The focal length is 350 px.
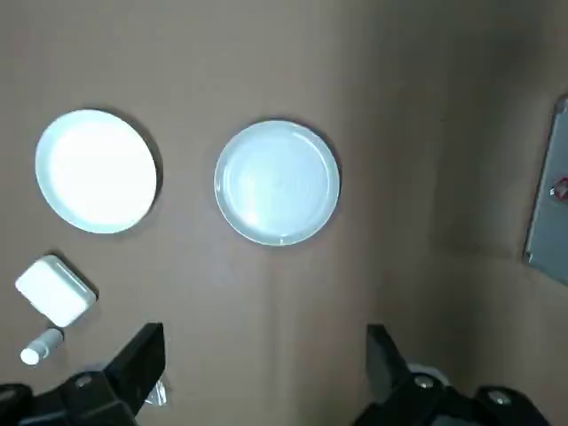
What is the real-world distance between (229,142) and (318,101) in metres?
0.140

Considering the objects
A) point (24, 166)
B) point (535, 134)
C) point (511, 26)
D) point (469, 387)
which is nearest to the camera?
point (511, 26)

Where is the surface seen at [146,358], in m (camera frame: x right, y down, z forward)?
(-0.051, 0.051, 0.125)

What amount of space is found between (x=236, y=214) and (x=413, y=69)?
0.328 meters

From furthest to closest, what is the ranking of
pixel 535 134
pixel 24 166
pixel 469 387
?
pixel 469 387
pixel 24 166
pixel 535 134

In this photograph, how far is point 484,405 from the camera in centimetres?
8.8

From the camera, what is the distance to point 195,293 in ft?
1.875

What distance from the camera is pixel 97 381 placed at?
0.318ft

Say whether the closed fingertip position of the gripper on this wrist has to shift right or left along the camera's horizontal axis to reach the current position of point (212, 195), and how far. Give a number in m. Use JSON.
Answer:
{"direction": "left", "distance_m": 0.104}

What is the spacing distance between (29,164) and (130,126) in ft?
0.603

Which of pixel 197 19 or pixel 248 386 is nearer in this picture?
pixel 197 19

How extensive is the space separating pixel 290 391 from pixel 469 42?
0.620 meters

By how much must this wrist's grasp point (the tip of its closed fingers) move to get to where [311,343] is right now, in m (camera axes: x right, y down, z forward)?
(0.053, 0.163, 0.431)

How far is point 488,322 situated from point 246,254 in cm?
41.6

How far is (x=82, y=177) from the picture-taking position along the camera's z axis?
0.520 meters

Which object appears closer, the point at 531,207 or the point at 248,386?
the point at 531,207

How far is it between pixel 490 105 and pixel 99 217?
0.606 m

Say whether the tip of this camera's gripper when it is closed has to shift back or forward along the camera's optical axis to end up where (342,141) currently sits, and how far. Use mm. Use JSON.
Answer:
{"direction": "forward", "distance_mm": 349}

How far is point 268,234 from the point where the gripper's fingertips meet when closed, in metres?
0.380

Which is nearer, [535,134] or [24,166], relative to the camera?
[535,134]

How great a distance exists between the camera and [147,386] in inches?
4.94

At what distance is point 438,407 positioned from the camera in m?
0.086

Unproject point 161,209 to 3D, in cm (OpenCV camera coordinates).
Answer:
(-19.5, -1.3, 53.9)

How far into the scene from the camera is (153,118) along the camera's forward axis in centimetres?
50.6

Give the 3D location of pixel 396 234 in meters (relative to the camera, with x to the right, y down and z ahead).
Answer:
(0.173, 0.026, 0.536)

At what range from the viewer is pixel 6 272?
574 mm

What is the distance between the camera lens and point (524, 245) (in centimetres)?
53.2
